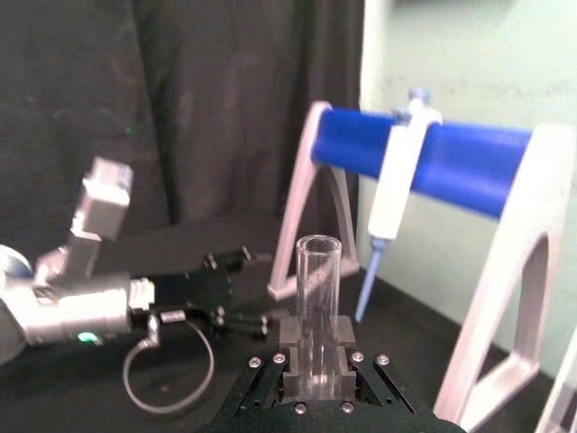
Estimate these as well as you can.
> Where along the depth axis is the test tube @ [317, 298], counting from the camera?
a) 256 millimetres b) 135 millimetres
b
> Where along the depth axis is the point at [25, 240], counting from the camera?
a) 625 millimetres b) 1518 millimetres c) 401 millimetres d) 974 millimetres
a
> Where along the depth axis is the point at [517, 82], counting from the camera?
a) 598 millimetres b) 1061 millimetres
a
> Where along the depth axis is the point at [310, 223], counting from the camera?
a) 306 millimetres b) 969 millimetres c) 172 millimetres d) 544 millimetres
b
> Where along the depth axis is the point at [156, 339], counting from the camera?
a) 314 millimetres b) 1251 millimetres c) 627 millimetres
a
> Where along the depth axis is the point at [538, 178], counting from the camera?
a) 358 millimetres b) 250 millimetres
b
